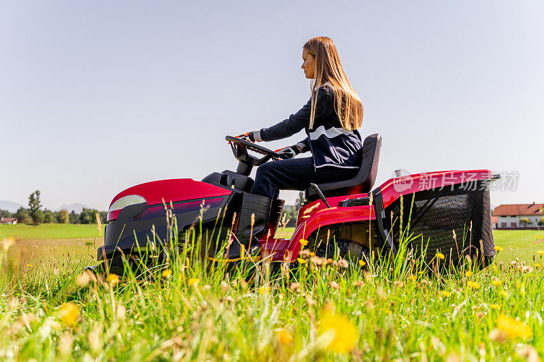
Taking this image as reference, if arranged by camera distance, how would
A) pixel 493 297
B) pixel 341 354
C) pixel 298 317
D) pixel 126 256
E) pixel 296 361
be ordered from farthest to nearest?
pixel 126 256
pixel 493 297
pixel 298 317
pixel 341 354
pixel 296 361

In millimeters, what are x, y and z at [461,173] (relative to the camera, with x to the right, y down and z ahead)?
(1250, -47, 2652)

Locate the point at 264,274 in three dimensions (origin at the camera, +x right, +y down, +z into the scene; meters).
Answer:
(-0.05, 0.60, 2.59)

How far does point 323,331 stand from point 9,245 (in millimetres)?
1181

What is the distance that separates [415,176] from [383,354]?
165 cm

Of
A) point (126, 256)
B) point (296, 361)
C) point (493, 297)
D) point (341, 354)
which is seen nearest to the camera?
point (296, 361)

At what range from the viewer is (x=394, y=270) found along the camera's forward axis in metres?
2.46

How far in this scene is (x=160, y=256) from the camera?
303 cm

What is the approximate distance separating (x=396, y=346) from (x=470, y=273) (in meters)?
1.42

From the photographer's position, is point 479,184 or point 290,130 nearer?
point 479,184

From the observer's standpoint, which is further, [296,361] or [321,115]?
[321,115]

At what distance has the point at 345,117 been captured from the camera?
3035 mm

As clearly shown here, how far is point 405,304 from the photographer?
2072mm

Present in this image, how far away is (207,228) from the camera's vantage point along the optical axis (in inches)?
118

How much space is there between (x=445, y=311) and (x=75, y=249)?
11.8ft

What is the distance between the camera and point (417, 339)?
153 cm

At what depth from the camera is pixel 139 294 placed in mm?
2004

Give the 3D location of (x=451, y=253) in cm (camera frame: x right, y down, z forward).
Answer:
(121, 49, 270)

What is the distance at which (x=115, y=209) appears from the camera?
3164 millimetres

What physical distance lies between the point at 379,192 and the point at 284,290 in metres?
0.98

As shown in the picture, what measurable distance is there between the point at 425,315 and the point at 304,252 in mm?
685

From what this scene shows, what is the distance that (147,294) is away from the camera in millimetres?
1979

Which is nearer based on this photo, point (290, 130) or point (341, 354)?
point (341, 354)
